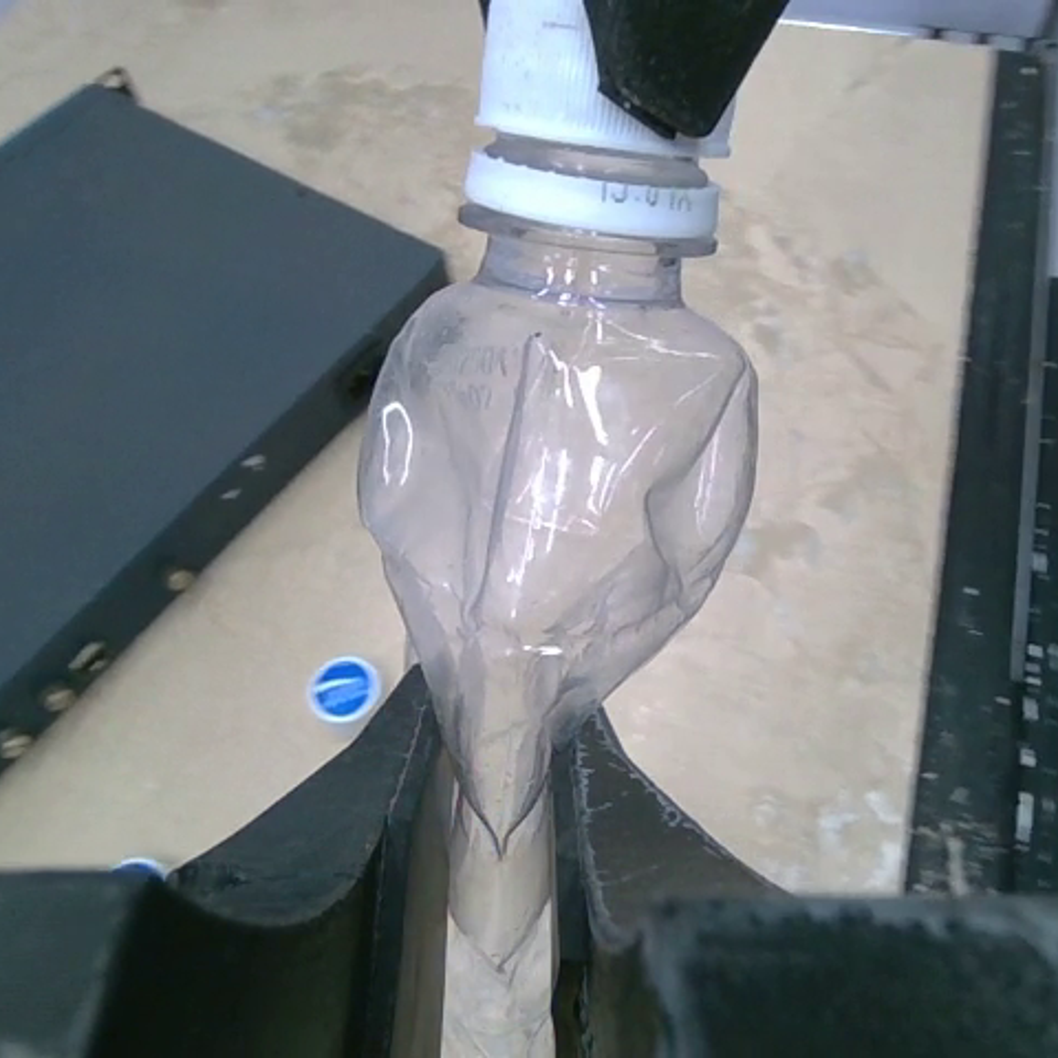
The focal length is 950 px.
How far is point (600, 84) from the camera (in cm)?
10.1
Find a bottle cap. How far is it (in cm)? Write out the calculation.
Pixel: (347, 684)
Edge pixels: (318, 717), (369, 666)
Size in the image = √((369 − 318)² + (717 − 666)²) = 72 px
Real size ≈ 2.9 cm
Distance from the camera = focal length × real size ÷ size in the image = 950 × 2.9 ÷ 72 = 38.3 cm
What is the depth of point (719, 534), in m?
0.122
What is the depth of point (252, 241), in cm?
49.1
